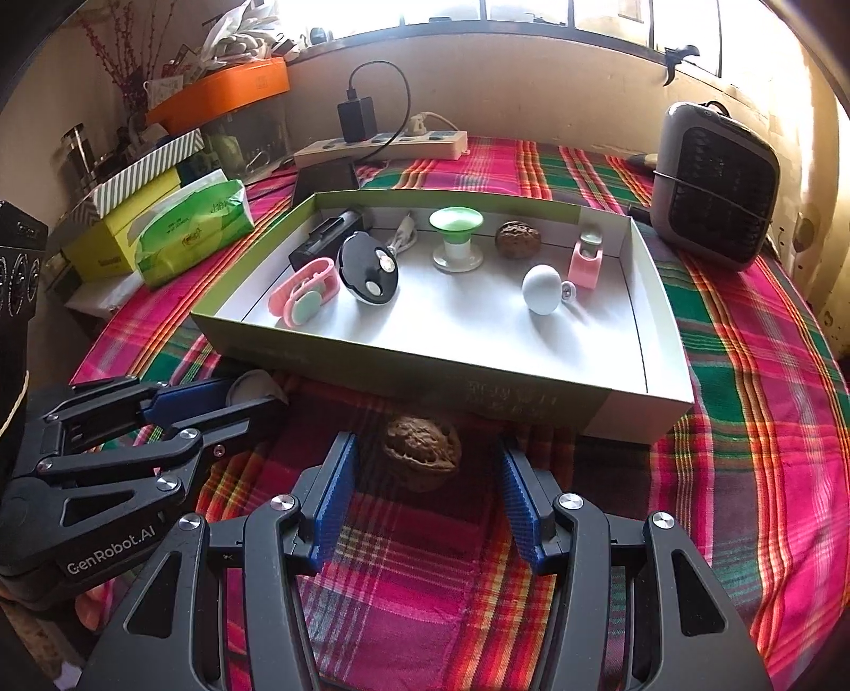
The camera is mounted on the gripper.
Which statement about distance from the camera is true: the brown wrinkled walnut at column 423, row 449 is nearer or the green lid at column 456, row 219 is nearer?

The brown wrinkled walnut is nearer

If the camera were focused on the green lid, would switching to the brown wrinkled walnut mean focusing nearer?

Yes

